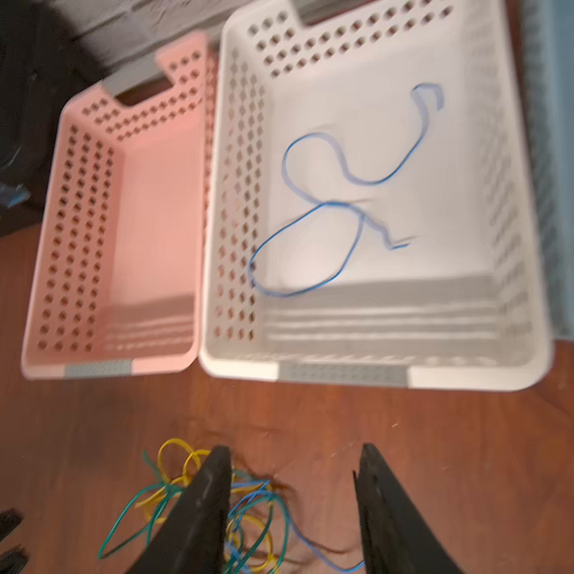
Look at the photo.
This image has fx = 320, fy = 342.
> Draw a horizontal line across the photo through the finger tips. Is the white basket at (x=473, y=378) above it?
yes
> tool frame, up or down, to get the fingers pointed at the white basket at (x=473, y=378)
down
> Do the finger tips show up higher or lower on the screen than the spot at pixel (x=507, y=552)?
higher
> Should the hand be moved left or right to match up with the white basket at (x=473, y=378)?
right
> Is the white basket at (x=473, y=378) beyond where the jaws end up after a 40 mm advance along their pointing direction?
yes
